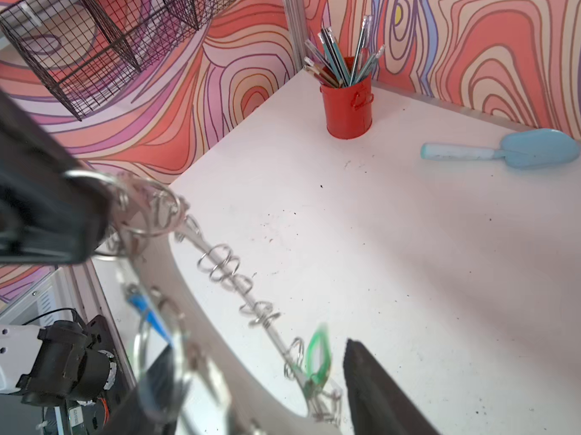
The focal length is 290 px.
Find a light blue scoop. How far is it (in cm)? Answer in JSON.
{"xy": [540, 147], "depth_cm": 43.4}
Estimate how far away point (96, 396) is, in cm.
42.1
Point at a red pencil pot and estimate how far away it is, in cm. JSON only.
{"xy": [348, 103], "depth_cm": 52.4}
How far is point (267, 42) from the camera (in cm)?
73.3
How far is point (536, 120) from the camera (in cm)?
48.4
